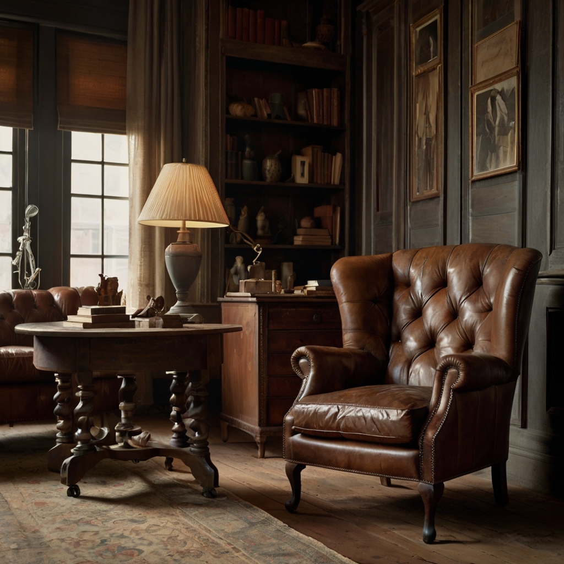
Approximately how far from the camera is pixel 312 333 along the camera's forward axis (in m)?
3.71

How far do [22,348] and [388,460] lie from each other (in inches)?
86.1

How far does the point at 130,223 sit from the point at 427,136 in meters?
1.98

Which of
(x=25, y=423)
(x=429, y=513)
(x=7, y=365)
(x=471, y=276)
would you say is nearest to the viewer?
(x=429, y=513)

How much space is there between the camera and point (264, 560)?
2.03 meters

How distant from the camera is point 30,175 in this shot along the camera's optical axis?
4555 mm

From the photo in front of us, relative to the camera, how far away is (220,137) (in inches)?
174

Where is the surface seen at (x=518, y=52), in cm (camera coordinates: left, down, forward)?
(-108, -105, 310)

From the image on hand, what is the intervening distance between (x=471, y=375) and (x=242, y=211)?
2556 mm

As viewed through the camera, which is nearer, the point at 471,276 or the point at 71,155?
the point at 471,276

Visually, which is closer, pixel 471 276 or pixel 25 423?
pixel 471 276

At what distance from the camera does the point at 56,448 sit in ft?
10.1

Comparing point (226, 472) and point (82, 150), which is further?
point (82, 150)

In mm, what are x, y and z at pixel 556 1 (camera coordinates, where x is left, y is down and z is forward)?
(-1182, -1208, 2916)

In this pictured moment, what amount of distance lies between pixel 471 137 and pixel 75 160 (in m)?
2.72

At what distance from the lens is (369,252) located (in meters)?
4.46

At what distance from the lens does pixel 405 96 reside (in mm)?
4023

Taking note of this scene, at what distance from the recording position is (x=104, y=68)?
4.65 meters

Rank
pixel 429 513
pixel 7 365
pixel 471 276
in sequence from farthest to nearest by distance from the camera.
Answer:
pixel 7 365
pixel 471 276
pixel 429 513

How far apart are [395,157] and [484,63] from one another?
2.89 feet

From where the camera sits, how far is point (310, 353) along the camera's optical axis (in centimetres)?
271

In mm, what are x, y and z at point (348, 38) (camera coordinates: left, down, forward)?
(-463, -1685, 4684)

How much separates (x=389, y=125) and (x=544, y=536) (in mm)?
2655
